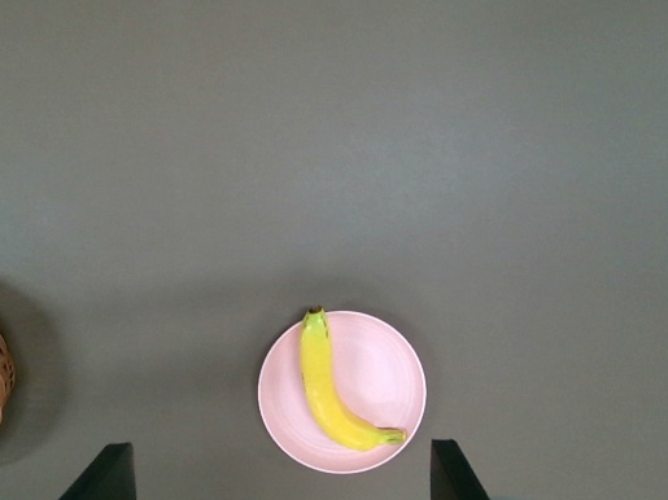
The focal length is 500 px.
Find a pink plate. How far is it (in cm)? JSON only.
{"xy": [378, 368], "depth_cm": 60.6}
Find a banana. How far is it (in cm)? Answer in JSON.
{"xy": [336, 420], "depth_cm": 58.5}
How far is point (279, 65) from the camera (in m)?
0.581
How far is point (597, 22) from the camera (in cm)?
56.7
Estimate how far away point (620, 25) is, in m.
0.566
